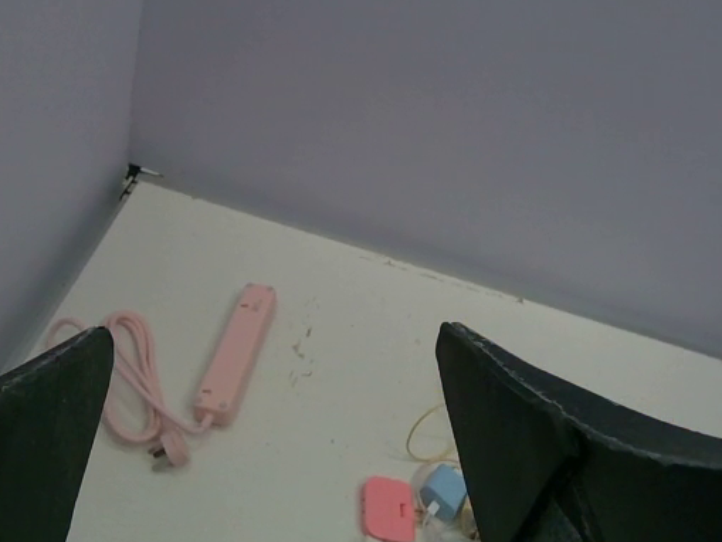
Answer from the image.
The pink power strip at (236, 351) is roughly 0.047m across.
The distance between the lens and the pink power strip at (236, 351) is 0.653m.
